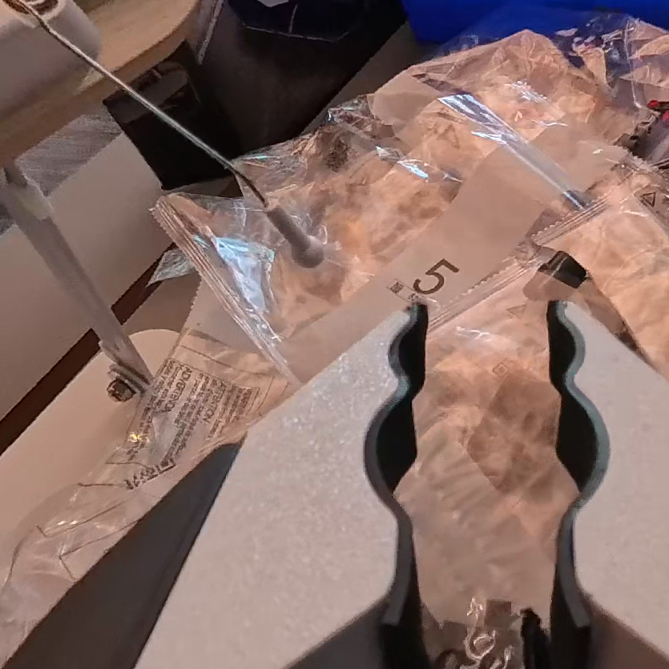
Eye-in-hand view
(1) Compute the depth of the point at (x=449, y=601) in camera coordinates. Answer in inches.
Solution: 7.7 in
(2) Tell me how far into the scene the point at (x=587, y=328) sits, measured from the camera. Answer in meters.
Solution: 0.113 m
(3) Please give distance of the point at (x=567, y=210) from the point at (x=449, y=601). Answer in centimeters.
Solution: 17.0 cm
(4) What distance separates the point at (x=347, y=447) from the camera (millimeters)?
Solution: 94 mm
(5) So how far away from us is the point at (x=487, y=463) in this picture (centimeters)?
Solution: 22.0 cm
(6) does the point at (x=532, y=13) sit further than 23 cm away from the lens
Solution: yes
